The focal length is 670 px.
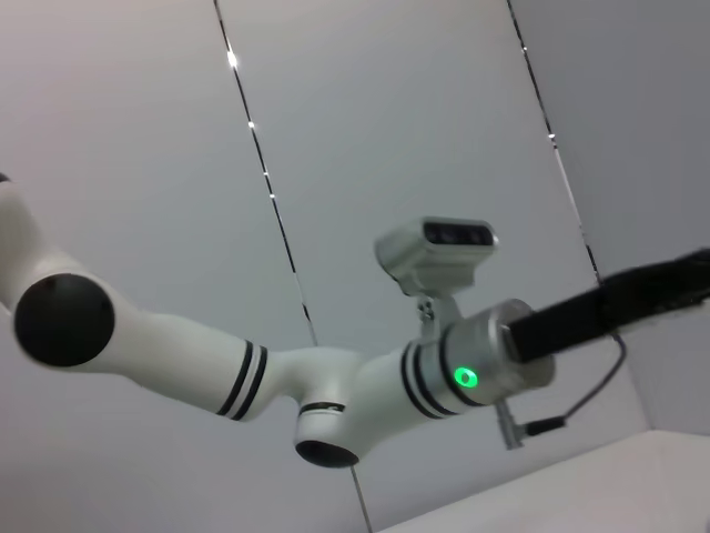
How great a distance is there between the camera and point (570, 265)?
3.081 feet

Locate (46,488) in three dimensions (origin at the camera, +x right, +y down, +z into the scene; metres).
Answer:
(-0.387, 0.270, 0.830)

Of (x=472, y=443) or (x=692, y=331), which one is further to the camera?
(x=472, y=443)

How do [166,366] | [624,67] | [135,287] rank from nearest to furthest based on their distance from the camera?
[166,366]
[624,67]
[135,287]

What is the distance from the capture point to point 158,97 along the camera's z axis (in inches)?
35.74

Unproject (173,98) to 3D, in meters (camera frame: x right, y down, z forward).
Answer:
(-0.254, -0.228, 0.910)

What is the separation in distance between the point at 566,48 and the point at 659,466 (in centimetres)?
52.5

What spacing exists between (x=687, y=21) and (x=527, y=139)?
0.29m

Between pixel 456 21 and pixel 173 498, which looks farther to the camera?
pixel 456 21

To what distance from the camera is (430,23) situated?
95.9cm

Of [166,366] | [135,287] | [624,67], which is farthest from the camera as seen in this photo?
[135,287]

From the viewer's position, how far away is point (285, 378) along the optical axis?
1.761ft

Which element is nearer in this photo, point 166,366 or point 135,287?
point 166,366

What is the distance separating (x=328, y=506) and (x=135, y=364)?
18.22 inches

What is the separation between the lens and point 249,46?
36.59 inches

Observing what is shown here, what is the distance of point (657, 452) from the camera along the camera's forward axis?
2.691 feet

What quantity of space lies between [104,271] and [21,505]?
0.30m

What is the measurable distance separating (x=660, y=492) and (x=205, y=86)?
0.74 metres

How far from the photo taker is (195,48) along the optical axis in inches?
36.25

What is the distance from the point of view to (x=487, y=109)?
3.128 feet

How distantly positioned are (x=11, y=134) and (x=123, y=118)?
142 millimetres

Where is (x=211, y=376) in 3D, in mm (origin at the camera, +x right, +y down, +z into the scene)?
(-114, 82, 509)

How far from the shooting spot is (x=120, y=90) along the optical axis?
2.963ft
